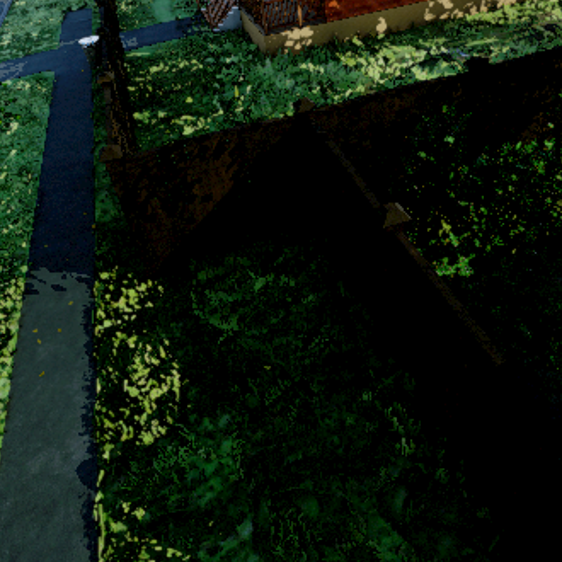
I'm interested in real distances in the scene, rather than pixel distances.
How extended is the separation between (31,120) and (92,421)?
10.9m

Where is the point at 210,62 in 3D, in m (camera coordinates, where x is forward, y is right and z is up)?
(16.42, -2.22, 6.96)

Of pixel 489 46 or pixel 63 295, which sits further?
pixel 489 46

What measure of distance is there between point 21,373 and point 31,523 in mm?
2390

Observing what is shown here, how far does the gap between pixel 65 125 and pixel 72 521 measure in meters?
11.1

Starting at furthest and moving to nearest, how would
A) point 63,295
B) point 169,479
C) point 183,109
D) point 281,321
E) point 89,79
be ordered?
point 89,79
point 183,109
point 63,295
point 281,321
point 169,479

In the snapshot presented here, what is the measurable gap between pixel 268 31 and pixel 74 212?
841 cm

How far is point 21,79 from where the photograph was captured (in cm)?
1785

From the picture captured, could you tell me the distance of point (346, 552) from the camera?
6014mm

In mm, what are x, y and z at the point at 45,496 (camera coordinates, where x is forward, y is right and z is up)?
(7093, -2836, -2520)

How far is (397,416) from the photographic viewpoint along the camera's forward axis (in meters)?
7.03

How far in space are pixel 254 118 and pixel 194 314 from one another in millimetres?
6242

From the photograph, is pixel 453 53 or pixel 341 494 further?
pixel 453 53

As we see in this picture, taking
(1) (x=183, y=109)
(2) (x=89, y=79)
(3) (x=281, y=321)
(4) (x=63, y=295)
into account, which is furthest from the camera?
(2) (x=89, y=79)

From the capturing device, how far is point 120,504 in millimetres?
6824

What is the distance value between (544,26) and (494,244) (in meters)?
11.3

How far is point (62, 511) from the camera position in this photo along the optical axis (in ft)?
22.7

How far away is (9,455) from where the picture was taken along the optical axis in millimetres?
7559

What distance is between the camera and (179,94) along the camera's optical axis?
14.8 m

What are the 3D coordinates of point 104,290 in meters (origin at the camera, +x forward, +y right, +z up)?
(9.51, -3.00, -0.08)

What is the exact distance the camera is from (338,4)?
1540 cm

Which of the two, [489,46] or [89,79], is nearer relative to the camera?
[489,46]

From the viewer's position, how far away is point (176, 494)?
6827 mm
